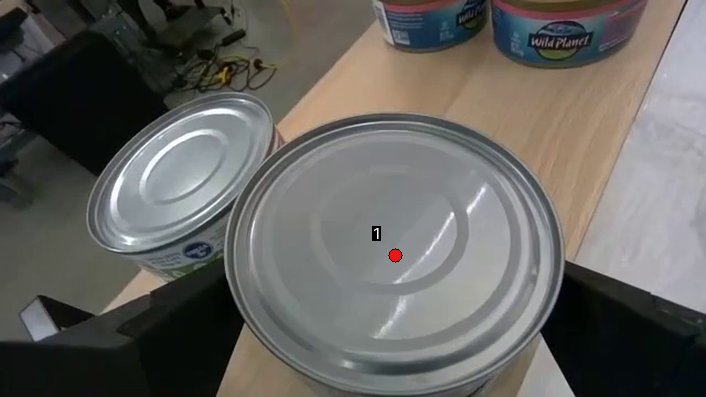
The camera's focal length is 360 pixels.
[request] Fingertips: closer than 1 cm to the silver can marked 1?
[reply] no
